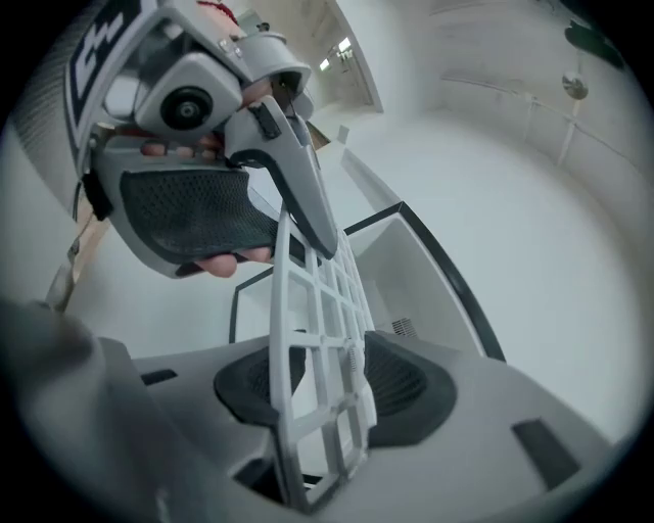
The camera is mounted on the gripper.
1. Please tell me the depth of the surface at [295, 241] as seen from the camera. Measure in cm. Digits only.
9.3
2. Has the surface at [276, 266] got more than 5.1cm of space between it and the camera? (yes/no)
yes
3. Not the pixel distance, the real one: how far is the surface at [244, 144] from the surface at [413, 141] in cm? Digits only.
185.1
4. Distance of the surface at [413, 141] from camera < 300cm? (yes/no)
yes
5. how far away is the surface at [464, 189] from the camera in this shot
Measure in cm. Digits only.
78.2
6. How far is the surface at [295, 241] to the surface at [423, 284] in cm? Digits only.
27.6
7. Depth reading at the surface at [244, 144] in cm? Digits only.
7.0
